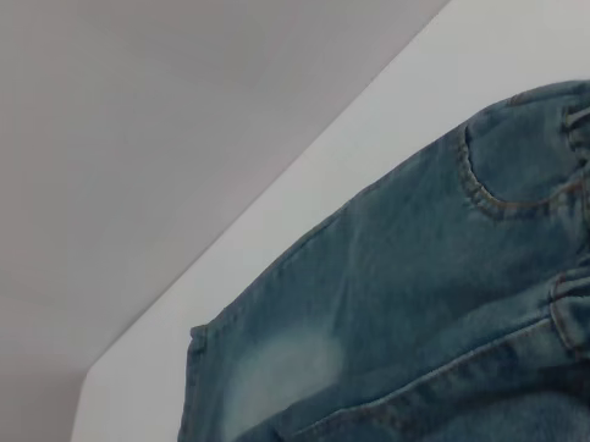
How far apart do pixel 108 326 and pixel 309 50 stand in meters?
0.496

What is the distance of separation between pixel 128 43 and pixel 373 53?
0.168m

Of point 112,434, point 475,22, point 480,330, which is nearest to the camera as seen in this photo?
point 480,330

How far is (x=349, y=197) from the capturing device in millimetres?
518

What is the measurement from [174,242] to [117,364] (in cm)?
24.8

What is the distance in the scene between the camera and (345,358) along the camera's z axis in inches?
17.73

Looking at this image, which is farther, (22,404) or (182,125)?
(22,404)

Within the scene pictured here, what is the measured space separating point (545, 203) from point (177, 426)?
1.462 ft

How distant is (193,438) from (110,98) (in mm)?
284

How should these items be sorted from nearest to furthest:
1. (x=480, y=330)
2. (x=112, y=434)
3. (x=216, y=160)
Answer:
(x=480, y=330)
(x=216, y=160)
(x=112, y=434)

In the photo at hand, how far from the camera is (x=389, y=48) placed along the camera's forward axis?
51.7 centimetres

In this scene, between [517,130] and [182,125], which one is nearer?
[517,130]

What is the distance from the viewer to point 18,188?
64.5 centimetres

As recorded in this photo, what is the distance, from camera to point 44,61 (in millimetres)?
523

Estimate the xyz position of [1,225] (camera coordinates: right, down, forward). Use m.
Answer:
(-0.270, 0.004, 0.693)

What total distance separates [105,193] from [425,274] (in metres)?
0.356

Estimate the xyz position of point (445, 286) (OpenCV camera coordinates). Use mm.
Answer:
(77, 34, 377)

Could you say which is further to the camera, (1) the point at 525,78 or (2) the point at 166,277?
(2) the point at 166,277

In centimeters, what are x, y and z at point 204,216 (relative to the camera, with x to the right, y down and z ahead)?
(-8.4, -0.4, 69.1)

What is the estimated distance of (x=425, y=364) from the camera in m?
0.332

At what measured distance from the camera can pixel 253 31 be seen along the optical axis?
503mm

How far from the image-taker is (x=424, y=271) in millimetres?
396

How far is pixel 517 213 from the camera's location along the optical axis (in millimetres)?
349
